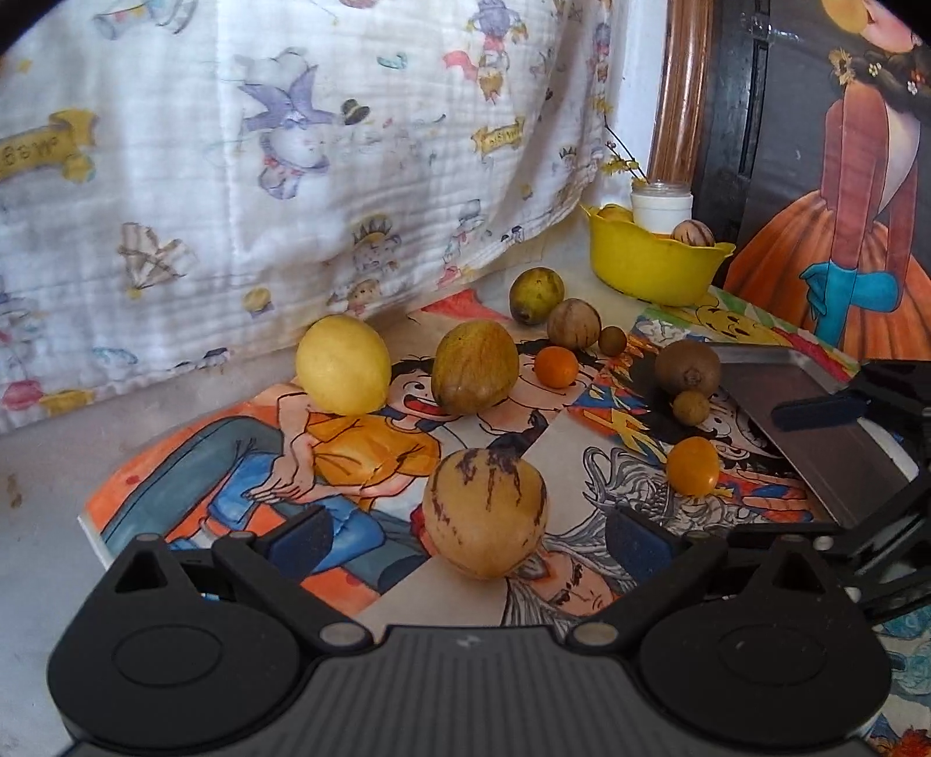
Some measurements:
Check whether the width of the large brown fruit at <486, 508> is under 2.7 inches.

yep

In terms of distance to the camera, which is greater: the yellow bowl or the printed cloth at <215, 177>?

yellow bowl

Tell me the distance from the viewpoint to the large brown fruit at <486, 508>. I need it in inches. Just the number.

6.1

